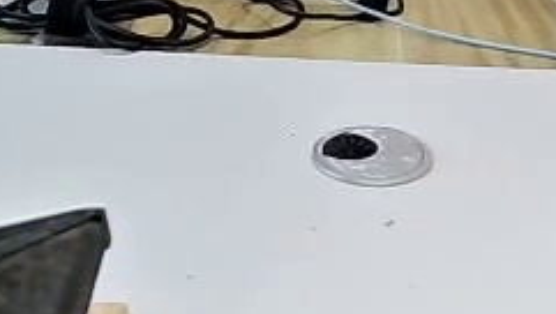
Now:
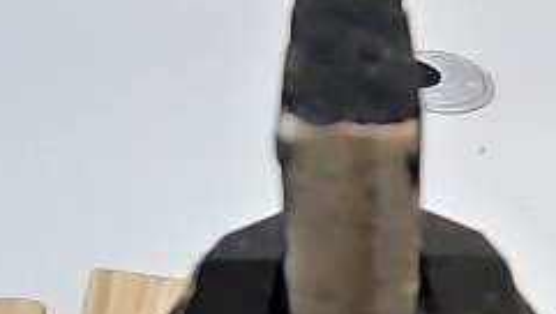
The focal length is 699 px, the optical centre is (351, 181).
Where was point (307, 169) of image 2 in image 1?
moved
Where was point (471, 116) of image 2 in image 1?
[397, 189]
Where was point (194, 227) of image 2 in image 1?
hidden
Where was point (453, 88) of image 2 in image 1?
[385, 162]
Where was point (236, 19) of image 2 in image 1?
[189, 94]
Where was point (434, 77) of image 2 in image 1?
[370, 150]
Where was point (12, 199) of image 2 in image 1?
out of view
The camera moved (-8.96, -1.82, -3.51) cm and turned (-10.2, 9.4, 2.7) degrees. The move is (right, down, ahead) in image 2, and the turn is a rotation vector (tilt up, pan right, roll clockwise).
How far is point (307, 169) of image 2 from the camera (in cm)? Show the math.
Same point in image 1: it moved, so can't triangulate
Estimated depth ~ 6.4 cm
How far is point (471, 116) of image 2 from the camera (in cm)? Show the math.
Same point in image 1: (397, 189)
Lens distortion: small
With the camera's turn undone = (397, 189) rotated by (10.2, -9.4, -2.7) degrees = (279, 64)
Shift in x = 279 - 471 = -192 px
Pixels from centre = 279 - 351 = -72 px
Depth = (focal length * move right - pixels from centre * move ahead) / shift = (699 * (-8.96) - (-72) * (-3.51)) / (-192) = (-6263.04 - 252.72) / (-192) = -6515.76 / (-192) = 33.9 cm
